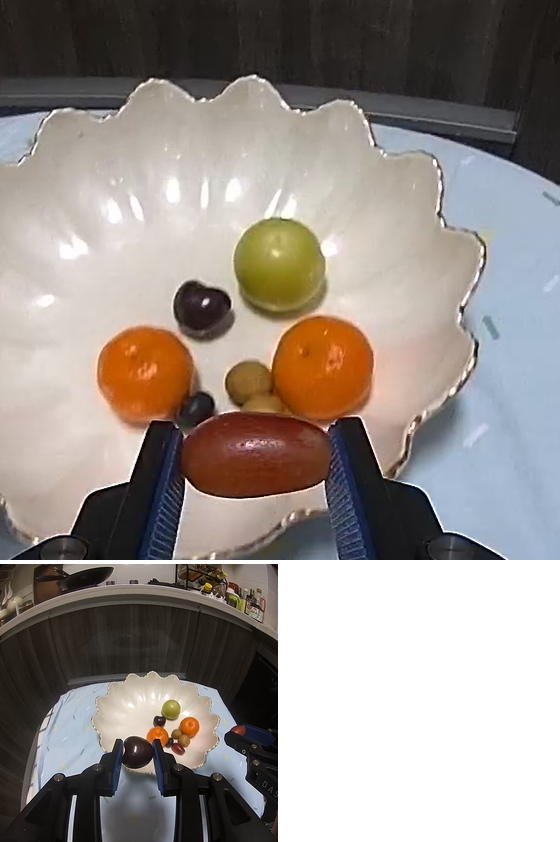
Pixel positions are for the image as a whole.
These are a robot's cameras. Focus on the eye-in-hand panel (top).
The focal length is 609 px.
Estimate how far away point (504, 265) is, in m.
0.341
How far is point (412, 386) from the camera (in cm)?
25.6
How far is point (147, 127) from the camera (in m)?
0.368
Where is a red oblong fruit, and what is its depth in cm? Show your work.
Pixel: (256, 455)
Edges: (255, 411), (255, 498)
Size in pixels = 498 − 411 = 87 px
Real size ≈ 1.7 cm
Distance = focal length × real size / size in pixels = 609 × 1.7 / 87 = 11.9 cm
